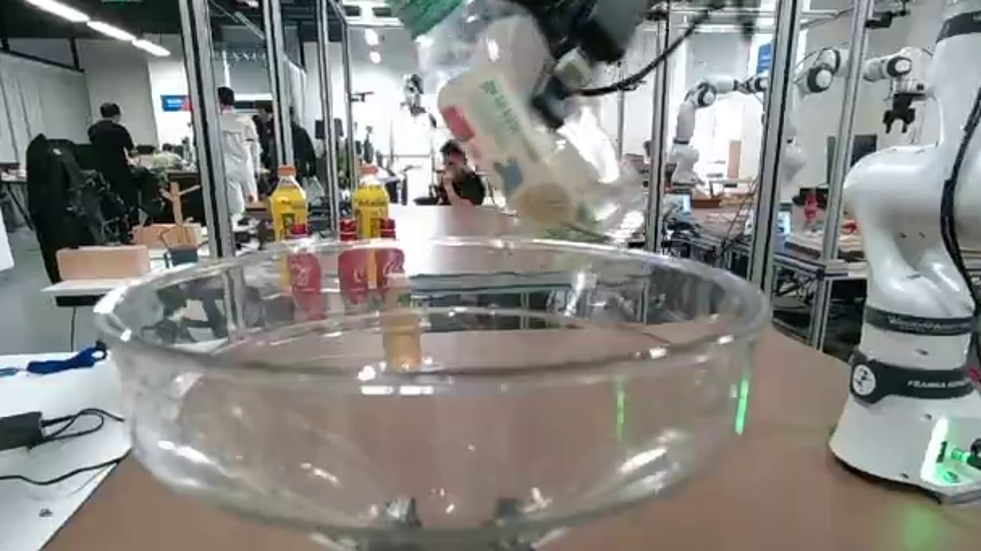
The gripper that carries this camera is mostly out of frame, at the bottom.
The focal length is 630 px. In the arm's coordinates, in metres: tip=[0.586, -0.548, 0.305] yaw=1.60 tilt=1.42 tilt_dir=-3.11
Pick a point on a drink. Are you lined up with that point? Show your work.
Drink: pixel (505, 94)
Going straight down, the gripper lands: below the picture
Gap right in the picture: about 0.016 m
Gap up in the picture: about 0.230 m
Picture right, in the arm's axes = (cos(yaw), sin(yaw)) = (cos(1.60), sin(1.60)) = (-0.029, 1.000)
Picture up, in the arm's axes = (-sin(yaw), cos(yaw)) = (-1.000, -0.029)
Move = gap right * picture right + gap up * picture up = 0.016 * (-0.029, 1.000) + 0.230 * (-1.000, -0.029) = (-0.230, 0.009) m
Target = tip + move = (0.586, -0.548) + (-0.230, 0.009) = (0.356, -0.539) m
Distance to move = sqrt((-0.230)^2 + 0.009^2) = 0.230 m
Lined up (within 0.02 m)? 0.230 >= 0.02, so no
